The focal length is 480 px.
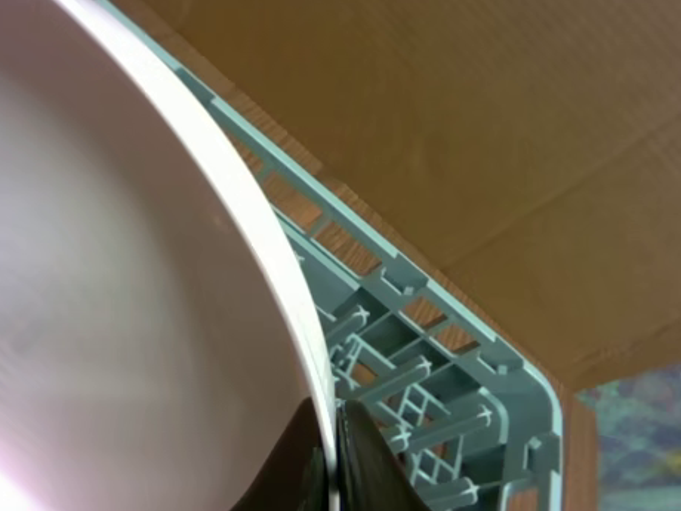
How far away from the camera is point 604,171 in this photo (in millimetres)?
404

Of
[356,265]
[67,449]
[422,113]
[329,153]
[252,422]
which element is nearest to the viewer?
[252,422]

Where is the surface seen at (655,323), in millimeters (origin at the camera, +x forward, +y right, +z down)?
(466, 303, 65)

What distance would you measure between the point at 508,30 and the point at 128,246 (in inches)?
14.03

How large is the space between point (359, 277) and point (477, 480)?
173 mm

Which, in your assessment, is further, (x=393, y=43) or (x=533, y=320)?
(x=533, y=320)

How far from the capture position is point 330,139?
48.9 cm

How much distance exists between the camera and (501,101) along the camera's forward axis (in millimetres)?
403

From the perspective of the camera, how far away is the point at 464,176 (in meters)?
0.455

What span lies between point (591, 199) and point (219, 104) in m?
0.322

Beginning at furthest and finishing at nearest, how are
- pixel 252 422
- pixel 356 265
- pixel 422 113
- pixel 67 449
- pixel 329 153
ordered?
1. pixel 329 153
2. pixel 422 113
3. pixel 356 265
4. pixel 67 449
5. pixel 252 422

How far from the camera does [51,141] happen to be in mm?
108

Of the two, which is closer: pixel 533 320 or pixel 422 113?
pixel 422 113

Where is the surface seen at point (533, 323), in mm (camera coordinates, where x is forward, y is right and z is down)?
(523, 209, 73)

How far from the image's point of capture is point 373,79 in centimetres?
43.3

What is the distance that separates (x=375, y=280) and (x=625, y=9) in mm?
259

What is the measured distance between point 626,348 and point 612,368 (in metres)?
0.033

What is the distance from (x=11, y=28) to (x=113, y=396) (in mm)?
95

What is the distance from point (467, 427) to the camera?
31.8 cm

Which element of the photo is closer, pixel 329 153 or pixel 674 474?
pixel 329 153

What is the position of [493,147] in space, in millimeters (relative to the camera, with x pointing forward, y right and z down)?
(428, 136, -96)

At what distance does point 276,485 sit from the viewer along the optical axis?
6.2 centimetres

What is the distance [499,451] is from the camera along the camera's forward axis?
1.168ft
